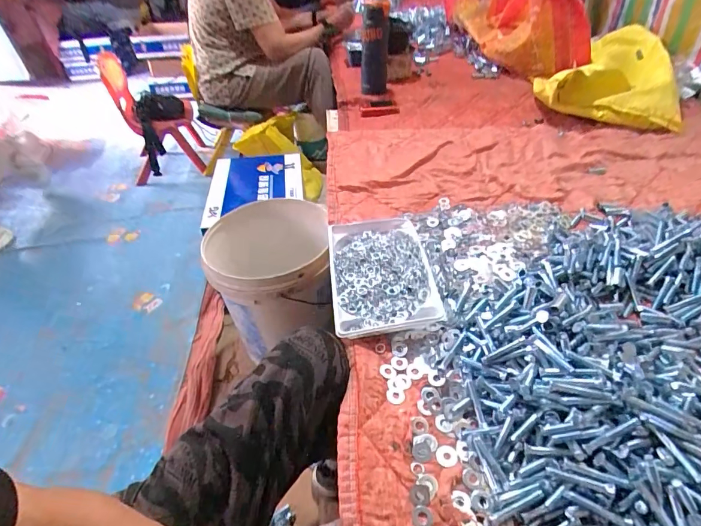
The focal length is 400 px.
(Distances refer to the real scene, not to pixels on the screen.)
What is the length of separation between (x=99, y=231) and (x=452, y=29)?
1.333 meters

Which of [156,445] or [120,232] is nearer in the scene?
[156,445]

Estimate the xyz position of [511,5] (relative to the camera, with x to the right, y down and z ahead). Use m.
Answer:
(0.387, -0.621, 0.965)

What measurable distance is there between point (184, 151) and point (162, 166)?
9.4 centimetres

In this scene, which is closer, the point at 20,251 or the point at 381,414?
the point at 381,414

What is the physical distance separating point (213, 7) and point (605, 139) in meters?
0.985

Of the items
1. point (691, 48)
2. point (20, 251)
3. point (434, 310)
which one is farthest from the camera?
point (20, 251)

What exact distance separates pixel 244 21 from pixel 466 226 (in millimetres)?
813

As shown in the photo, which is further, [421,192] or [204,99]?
[204,99]

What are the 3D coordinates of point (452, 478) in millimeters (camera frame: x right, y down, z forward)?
(108, 229, 424)

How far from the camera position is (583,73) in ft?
2.751

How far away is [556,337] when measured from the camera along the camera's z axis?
1.574 feet

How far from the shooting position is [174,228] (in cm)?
136.7

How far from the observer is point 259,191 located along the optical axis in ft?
3.920

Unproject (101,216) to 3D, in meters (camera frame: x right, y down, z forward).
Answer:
(-0.862, -0.161, 1.387)

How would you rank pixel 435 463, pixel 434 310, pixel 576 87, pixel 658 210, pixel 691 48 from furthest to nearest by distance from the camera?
pixel 691 48 > pixel 576 87 > pixel 658 210 > pixel 434 310 > pixel 435 463

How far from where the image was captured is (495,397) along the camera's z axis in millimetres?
471

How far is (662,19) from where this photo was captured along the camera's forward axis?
3.385ft

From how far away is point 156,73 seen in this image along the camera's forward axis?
5.289 feet

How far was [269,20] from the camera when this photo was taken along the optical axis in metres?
0.985

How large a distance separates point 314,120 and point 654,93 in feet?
3.160

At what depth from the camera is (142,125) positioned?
4.442 feet

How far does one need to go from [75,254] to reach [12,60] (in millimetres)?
1102
